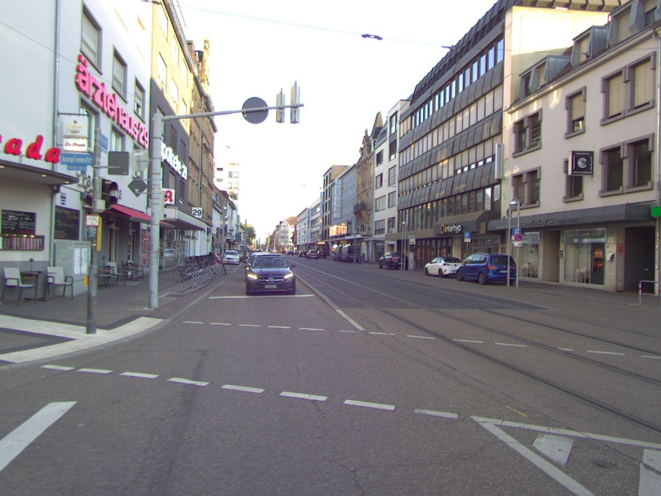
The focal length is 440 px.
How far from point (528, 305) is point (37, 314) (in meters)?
13.4

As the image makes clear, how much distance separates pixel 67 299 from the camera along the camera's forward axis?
11920mm

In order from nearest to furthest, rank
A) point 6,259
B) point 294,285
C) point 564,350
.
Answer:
point 564,350
point 6,259
point 294,285

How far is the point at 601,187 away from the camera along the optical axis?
922 inches

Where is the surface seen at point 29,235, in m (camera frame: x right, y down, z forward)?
(-8.36, -0.34, 11.69)

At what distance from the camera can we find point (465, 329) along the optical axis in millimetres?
9427

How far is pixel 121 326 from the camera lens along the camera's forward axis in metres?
8.78

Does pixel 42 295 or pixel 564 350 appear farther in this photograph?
pixel 42 295

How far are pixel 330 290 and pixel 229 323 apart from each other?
22.7 ft

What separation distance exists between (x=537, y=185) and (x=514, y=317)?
19328 millimetres

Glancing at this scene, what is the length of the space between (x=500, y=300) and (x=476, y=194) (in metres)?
22.4

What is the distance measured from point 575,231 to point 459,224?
8.27 metres

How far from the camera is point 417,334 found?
28.4 ft

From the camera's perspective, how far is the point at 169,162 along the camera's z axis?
28.8 m

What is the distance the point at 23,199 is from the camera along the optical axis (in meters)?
11.5

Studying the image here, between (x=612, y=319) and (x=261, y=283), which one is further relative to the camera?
(x=261, y=283)

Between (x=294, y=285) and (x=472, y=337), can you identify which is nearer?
(x=472, y=337)

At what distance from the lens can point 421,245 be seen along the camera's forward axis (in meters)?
47.2

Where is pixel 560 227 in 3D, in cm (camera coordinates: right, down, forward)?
(1275, -111, 2596)

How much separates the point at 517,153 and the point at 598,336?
23495mm

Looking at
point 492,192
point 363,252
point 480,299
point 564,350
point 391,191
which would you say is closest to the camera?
point 564,350

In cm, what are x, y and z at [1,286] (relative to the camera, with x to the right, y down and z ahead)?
(-858, 97, 1093)

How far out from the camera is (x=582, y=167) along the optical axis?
78.2ft
